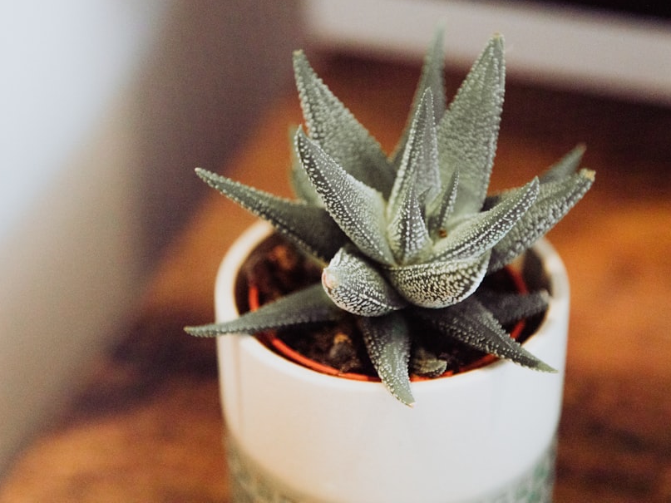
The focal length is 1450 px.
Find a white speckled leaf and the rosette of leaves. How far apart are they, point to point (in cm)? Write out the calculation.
White speckled leaf: at (474, 129), depth ≈ 29.8 cm
Rosette of leaves: at (409, 223), depth ≈ 27.7 cm
Offset in the image plane ≈ 2.3 cm
Depth offset = 29.8 − 27.7 = 2.1 cm
Distance = √(offset in the image plane² + depth offset²) = √(2.3² + 2.1²) = 3.1 cm
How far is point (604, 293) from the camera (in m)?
0.395
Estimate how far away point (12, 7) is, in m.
0.349
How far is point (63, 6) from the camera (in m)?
0.369
